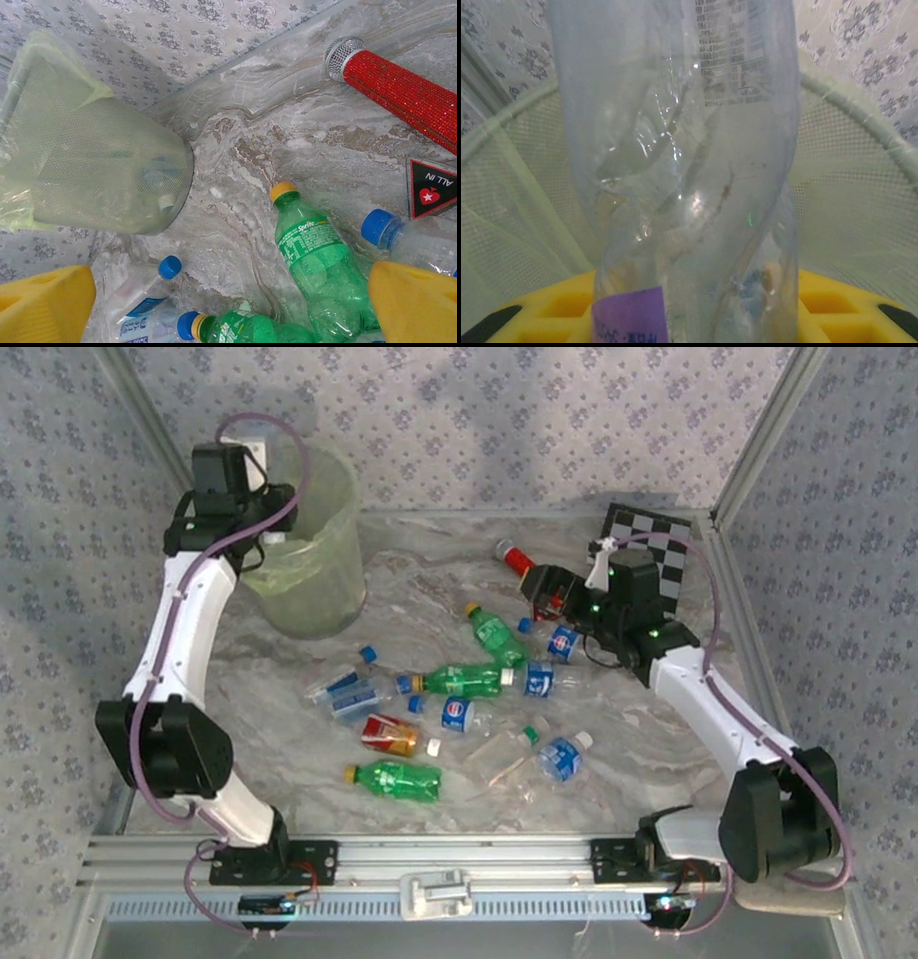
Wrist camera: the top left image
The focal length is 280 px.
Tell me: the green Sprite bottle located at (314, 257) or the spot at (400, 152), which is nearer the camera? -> green Sprite bottle located at (314, 257)
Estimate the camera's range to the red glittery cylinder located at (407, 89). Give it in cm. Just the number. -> 25.2
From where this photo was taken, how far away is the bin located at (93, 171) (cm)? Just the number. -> 38.4
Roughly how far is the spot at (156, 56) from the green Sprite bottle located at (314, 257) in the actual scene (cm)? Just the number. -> 53.6
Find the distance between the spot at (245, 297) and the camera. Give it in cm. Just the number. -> 34.7
